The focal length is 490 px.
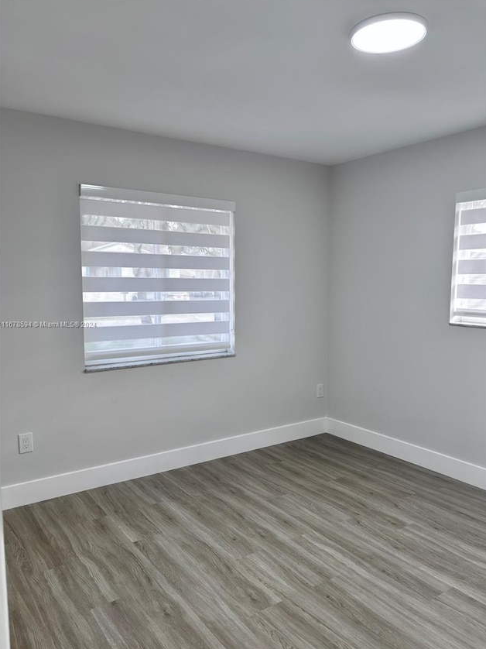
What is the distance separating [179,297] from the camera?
11.8 ft

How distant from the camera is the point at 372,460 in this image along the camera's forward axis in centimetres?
386

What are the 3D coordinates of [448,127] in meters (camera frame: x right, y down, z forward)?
(1.33, -1.27, 3.19)

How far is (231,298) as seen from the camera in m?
3.88

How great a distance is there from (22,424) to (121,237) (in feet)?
4.40

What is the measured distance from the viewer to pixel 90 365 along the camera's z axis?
3293 mm

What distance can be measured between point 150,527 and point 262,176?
8.78 ft

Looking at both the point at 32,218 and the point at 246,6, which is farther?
the point at 32,218

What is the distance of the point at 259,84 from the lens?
2468mm

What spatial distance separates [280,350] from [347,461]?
3.42ft

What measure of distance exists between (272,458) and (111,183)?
2.36 metres

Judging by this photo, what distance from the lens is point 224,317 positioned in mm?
3867

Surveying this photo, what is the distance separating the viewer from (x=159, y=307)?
3.51 metres

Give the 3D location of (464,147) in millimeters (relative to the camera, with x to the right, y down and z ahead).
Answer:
(1489, -1188, 3317)

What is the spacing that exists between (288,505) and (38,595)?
1508mm

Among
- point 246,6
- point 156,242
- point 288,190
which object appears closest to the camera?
point 246,6

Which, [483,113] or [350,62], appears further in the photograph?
[483,113]

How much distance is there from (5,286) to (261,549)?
82.0 inches

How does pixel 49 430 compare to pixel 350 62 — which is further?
pixel 49 430

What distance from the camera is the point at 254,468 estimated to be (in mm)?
3693

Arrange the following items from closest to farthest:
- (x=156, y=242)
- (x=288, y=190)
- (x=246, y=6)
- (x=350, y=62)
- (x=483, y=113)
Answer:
(x=246, y=6) < (x=350, y=62) < (x=483, y=113) < (x=156, y=242) < (x=288, y=190)

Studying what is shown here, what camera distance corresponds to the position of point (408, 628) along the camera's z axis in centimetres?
203

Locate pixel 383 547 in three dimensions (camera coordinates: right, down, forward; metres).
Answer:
(0.75, 1.19, 2.63)
